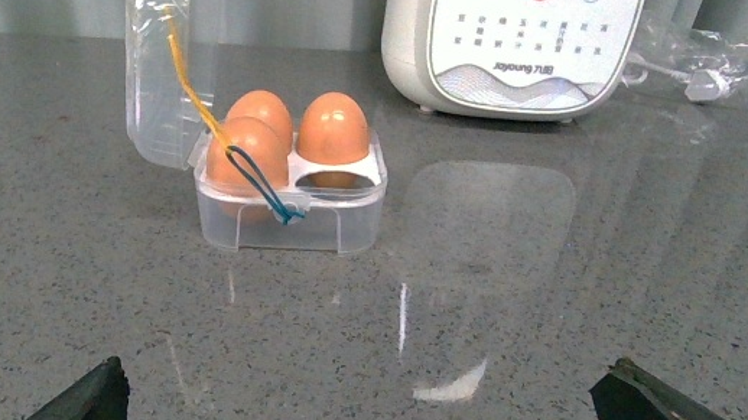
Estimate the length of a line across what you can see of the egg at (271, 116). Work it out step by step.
True span: about 3.4 cm
Opposite edges: (238, 100), (292, 127)
Span in the image = sqrt((292 - 238)^2 + (127 - 100)^2) = 60 px
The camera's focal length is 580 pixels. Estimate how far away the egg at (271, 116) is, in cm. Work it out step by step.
Distance = focal length * true span / span in the image = 580 * 3.4 / 60 = 32.9 cm
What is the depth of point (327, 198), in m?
0.284
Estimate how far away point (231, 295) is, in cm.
27.0
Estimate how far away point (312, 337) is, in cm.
24.7
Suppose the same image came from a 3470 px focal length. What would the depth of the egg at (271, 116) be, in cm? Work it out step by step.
Distance = focal length * true span / span in the image = 3470 * 3.4 / 60 = 196.6 cm
